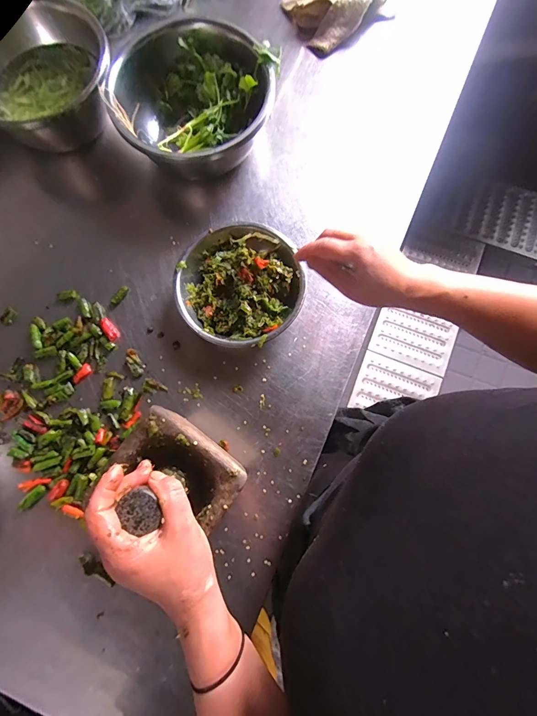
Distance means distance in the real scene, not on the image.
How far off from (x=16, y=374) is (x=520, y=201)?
1.864 meters

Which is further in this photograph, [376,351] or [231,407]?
[376,351]

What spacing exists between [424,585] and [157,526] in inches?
7.91

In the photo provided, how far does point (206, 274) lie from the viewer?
51.9 cm

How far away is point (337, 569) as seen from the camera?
0.202 metres

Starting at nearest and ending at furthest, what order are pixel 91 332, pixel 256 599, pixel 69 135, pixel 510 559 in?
pixel 510 559
pixel 256 599
pixel 91 332
pixel 69 135

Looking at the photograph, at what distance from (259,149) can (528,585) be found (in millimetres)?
669

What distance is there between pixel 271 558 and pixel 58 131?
0.740 meters

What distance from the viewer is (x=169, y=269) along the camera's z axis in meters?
0.557

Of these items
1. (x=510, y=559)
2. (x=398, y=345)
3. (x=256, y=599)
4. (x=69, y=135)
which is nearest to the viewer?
(x=510, y=559)

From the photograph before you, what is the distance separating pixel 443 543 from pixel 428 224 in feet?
4.987

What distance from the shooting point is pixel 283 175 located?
0.590 meters

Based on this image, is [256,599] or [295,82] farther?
[295,82]

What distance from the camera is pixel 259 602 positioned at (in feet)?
1.509

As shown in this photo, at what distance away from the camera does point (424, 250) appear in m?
1.417

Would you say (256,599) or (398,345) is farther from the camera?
(398,345)

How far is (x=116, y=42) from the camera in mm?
641

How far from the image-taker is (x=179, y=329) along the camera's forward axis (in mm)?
536

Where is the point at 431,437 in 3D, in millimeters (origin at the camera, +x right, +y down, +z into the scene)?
(101, 49, 215)

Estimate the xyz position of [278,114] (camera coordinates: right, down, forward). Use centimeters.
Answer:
(1.8, -42.7, 60.9)

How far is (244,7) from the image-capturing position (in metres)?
0.655

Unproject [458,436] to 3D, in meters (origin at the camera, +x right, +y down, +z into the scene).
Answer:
(0.113, 0.047, 0.207)

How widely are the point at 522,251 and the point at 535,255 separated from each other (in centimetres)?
5.8
